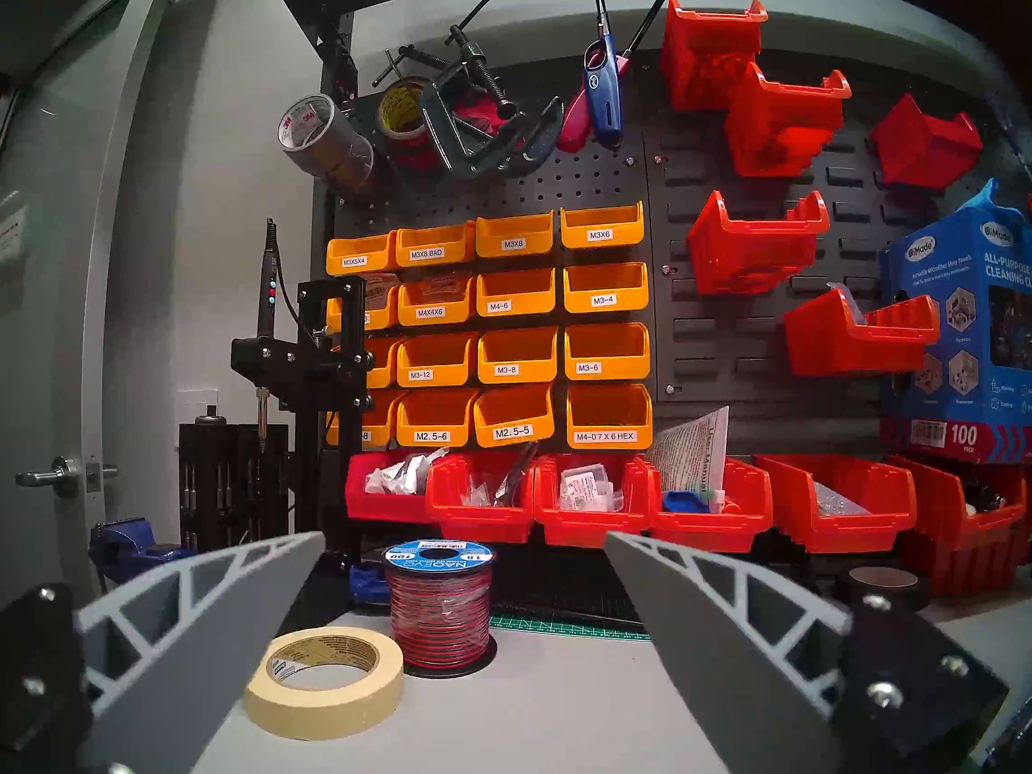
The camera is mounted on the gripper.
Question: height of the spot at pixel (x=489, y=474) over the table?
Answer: 13.2 centimetres.

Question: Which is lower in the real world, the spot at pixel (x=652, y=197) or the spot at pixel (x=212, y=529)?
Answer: The spot at pixel (x=212, y=529).

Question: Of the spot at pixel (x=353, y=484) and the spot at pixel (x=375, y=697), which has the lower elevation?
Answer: The spot at pixel (x=375, y=697).

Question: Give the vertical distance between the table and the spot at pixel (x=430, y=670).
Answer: 0.0 centimetres.

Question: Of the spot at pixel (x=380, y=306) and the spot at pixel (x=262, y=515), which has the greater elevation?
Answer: The spot at pixel (x=380, y=306).

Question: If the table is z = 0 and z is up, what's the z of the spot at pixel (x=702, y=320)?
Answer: 31.9 centimetres.

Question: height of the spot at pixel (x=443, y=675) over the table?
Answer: 0.0 centimetres.

